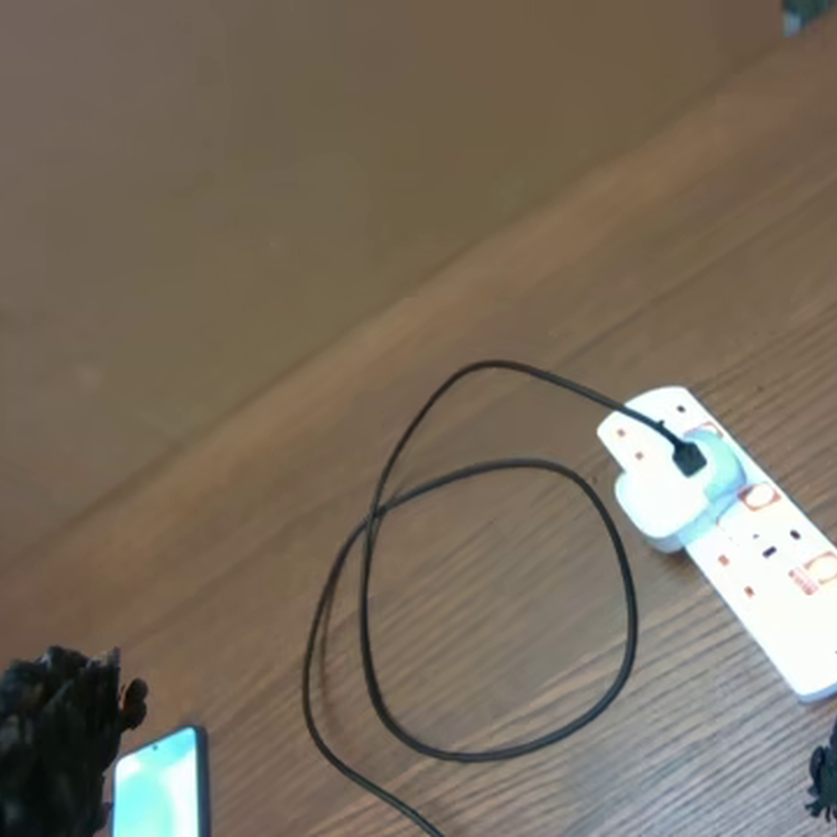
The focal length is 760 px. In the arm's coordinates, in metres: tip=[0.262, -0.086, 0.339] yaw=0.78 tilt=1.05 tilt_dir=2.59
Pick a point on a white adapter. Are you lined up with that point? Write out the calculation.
White adapter: at (717, 512)
Where the gripper would land, going straight down: below the image
Gap right in the image ≈ 0.009 m
Gap up in the image ≈ 0.166 m
Image right, in the arm's axes = (cos(yaw), sin(yaw)) = (cos(0.78), sin(0.78)) = (0.711, 0.703)
Image up, in the arm's axes = (-sin(yaw), cos(yaw)) = (-0.703, 0.711)
Move = gap right × image right + gap up × image up = 0.009 × (0.711, 0.703) + 0.166 × (-0.703, 0.711) = (-0.110, 0.124) m
Goal = tip + move = (0.262, -0.086) + (-0.110, 0.124) = (0.152, 0.038) m
Length of the move = √((-0.110)² + 0.124²) = 0.166 m
Lined up (within 0.02 m)? 0.166 ≥ 0.02, so no
